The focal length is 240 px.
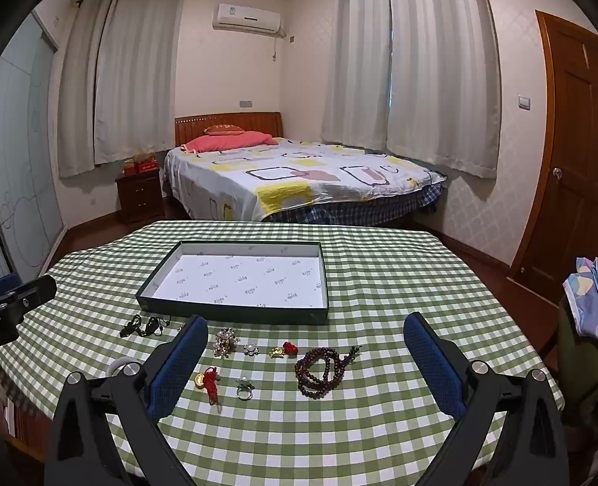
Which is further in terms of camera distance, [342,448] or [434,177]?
[434,177]

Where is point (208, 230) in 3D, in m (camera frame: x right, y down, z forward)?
(-0.275, -0.038, 0.704)

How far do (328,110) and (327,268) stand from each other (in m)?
2.13

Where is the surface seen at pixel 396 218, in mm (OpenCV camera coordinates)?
(566, -146, 1330)

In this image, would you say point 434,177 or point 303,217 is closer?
point 303,217

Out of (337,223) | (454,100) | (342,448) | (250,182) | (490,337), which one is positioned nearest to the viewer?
(342,448)

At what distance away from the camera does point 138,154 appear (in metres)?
1.92

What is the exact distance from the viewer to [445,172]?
1.50 metres

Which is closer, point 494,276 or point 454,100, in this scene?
point 454,100

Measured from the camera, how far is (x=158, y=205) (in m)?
2.10

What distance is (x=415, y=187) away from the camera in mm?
1315

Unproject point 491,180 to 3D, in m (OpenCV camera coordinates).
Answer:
(1.304, -0.440, 1.227)

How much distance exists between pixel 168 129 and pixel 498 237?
308.7 cm

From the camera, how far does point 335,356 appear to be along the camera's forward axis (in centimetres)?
29.3

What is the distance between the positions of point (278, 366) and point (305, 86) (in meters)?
2.90

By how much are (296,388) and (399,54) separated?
2.15 meters

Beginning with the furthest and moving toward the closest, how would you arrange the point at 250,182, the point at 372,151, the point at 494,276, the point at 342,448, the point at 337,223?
the point at 372,151 → the point at 494,276 → the point at 337,223 → the point at 250,182 → the point at 342,448

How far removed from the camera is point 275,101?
2801mm

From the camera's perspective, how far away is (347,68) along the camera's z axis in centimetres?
175.3

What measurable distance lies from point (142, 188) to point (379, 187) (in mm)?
2066

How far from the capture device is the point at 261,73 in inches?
99.07

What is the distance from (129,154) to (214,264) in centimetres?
227.7

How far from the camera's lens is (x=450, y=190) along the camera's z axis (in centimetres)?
150.7
